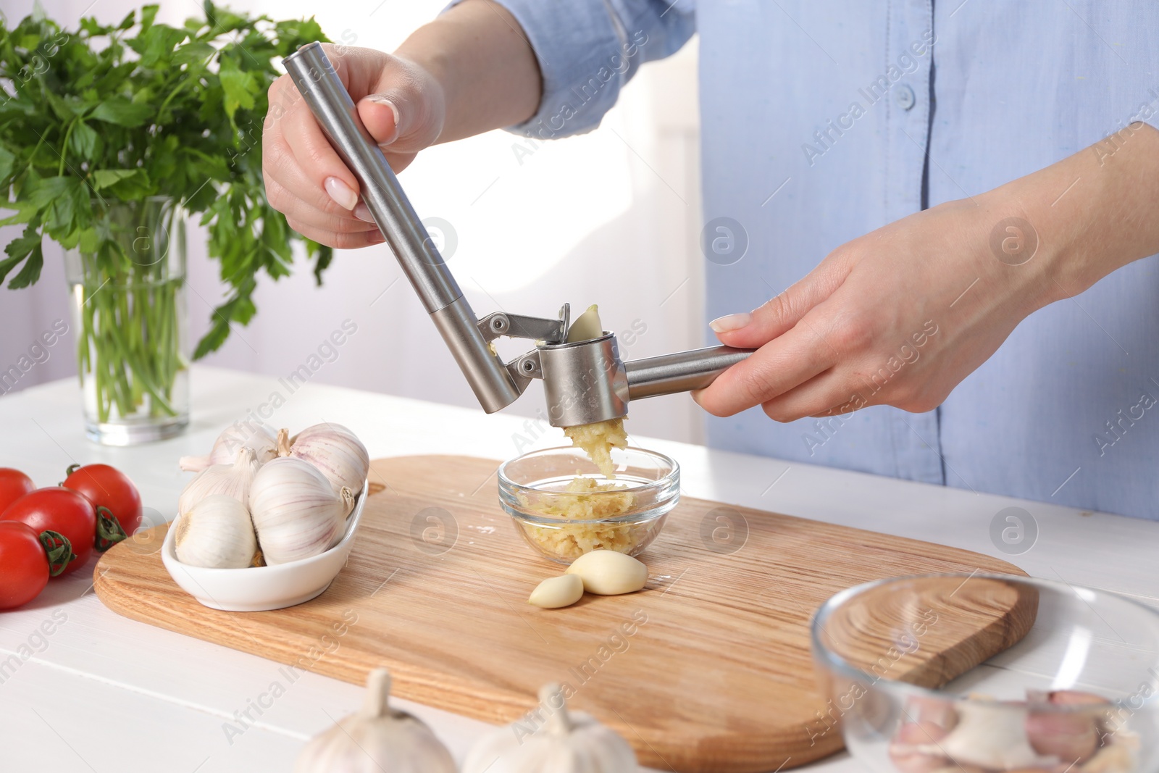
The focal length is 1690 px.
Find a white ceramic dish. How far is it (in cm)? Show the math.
Pixel: (264, 579)
Edges: (185, 590), (349, 553)
Apparent span = √((349 - 185)² + (590 - 553)²) = 168 px
Actual span ≈ 6.4 cm
Depth = focal length × actual span / apparent span = 1690 × 6.4 / 168 = 64.4 cm
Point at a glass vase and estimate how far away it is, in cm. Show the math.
Pixel: (132, 322)
Edges: (132, 202), (132, 443)
Apparent span = 443 - 202 = 241 px
Actual span ≈ 12.6 cm
Depth = focal length × actual span / apparent span = 1690 × 12.6 / 241 = 88.4 cm
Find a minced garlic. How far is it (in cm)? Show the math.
Pixel: (585, 512)
Edges: (523, 524), (649, 524)
Apparent span = 649 - 523 = 126 px
Actual span ≈ 5.1 cm
Depth = focal length × actual span / apparent span = 1690 × 5.1 / 126 = 68.4 cm
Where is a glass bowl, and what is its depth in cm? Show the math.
Pixel: (587, 508)
Edges: (501, 503), (679, 498)
Apparent span = √((679 - 501)² + (503 - 498)²) = 178 px
Actual span ≈ 7.3 cm
Depth = focal length × actual span / apparent span = 1690 × 7.3 / 178 = 69.3 cm
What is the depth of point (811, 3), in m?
0.837
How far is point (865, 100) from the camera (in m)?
0.834
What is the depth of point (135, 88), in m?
0.838
